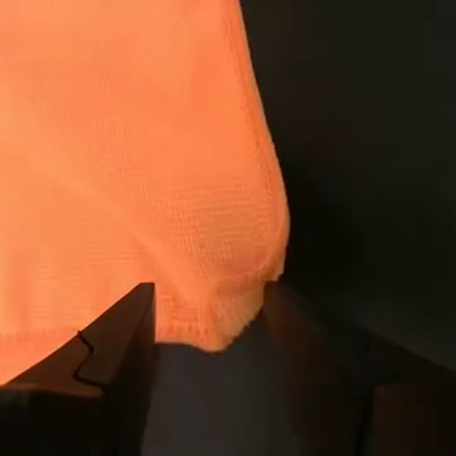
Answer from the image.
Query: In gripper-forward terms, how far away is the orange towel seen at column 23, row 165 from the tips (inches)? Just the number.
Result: 1.8
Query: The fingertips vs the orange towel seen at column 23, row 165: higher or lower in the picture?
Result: lower
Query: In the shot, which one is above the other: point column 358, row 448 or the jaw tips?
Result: the jaw tips
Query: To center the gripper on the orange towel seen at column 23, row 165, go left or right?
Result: left
